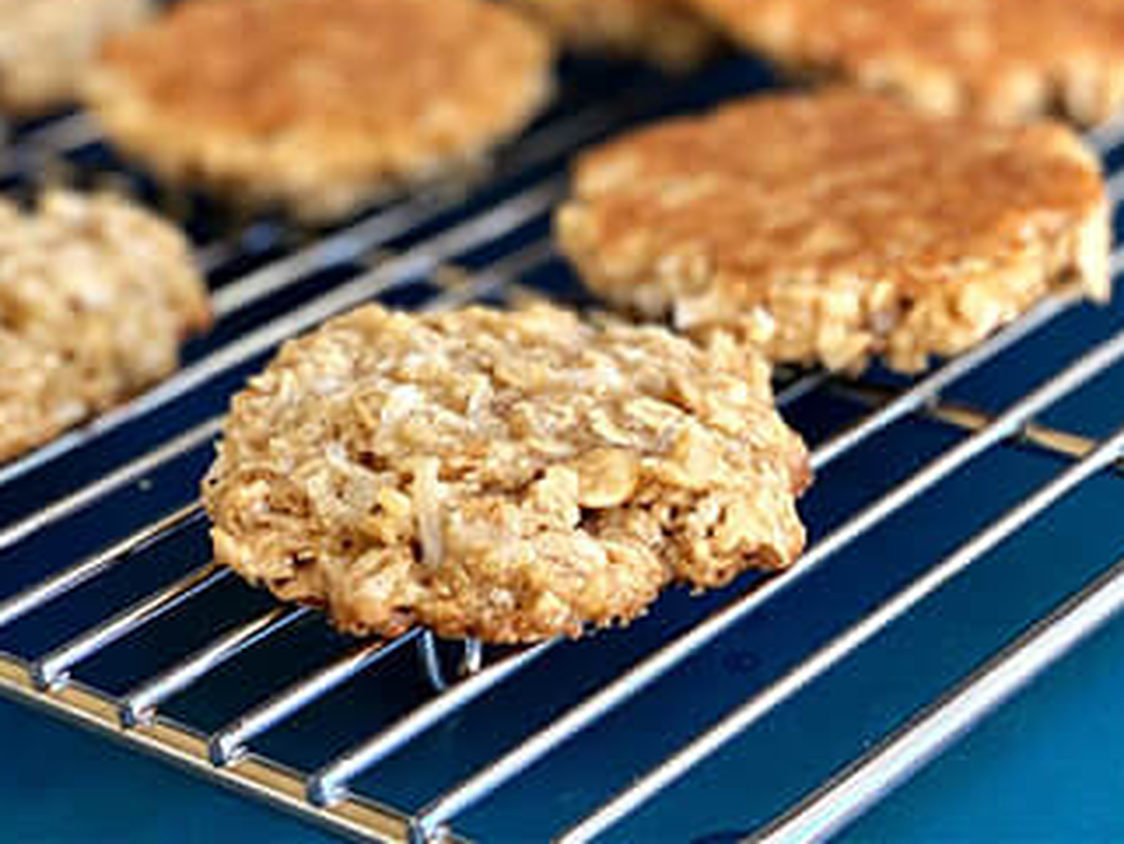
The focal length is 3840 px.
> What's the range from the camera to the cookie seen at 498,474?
43.9 centimeters.
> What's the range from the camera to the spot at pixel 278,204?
54.4 centimeters.
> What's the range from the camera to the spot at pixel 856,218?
49.5 centimeters.
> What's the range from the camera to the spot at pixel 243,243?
53.9 centimeters.
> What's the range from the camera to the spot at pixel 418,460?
44.1 centimeters.
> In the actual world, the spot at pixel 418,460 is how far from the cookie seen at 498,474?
0.9 centimeters.
